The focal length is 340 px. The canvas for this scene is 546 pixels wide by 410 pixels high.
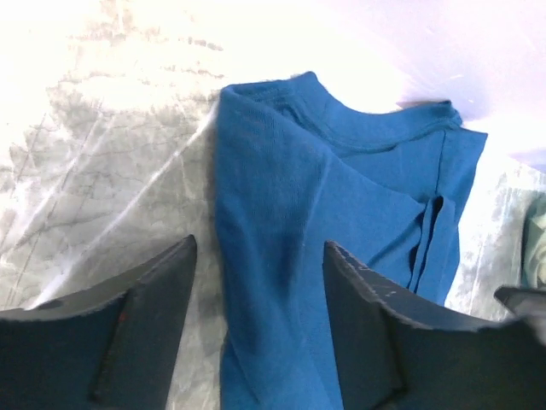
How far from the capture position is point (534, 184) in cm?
46.0

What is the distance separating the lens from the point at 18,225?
0.367 feet

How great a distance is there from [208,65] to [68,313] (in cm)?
12.0

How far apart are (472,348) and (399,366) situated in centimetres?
2.0

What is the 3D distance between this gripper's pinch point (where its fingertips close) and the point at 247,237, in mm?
9

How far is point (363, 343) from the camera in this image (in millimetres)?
84

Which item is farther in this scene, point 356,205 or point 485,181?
point 485,181

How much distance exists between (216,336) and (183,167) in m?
0.08

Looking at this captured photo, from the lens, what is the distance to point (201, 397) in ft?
0.53

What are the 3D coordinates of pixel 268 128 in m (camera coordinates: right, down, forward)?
(-0.002, -0.037, 0.158)

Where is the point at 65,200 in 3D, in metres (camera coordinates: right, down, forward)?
(-0.075, -0.002, 0.120)

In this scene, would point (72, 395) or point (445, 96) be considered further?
point (445, 96)

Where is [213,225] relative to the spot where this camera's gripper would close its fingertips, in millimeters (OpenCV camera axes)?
(-21, -9, 9)

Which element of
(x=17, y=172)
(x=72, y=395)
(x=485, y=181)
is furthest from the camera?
(x=485, y=181)

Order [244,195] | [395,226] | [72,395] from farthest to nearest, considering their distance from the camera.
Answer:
1. [395,226]
2. [244,195]
3. [72,395]

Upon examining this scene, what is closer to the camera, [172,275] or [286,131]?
[172,275]

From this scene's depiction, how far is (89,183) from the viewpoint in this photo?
12.4 cm

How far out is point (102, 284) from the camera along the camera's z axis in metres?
0.09

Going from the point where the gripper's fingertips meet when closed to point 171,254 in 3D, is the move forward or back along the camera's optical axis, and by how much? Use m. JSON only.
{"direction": "back", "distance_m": 0.031}

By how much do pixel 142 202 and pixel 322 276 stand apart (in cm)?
10.6

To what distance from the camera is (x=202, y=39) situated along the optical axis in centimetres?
14.7

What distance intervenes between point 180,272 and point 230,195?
4.4 centimetres

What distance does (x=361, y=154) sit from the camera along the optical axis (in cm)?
21.8

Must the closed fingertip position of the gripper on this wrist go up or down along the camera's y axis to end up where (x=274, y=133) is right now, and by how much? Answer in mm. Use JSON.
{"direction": "up", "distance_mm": 53}

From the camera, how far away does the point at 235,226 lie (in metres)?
0.15

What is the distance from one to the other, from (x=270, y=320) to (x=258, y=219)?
0.164ft

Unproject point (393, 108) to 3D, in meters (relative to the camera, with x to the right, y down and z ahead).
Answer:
(0.088, -0.071, 0.240)
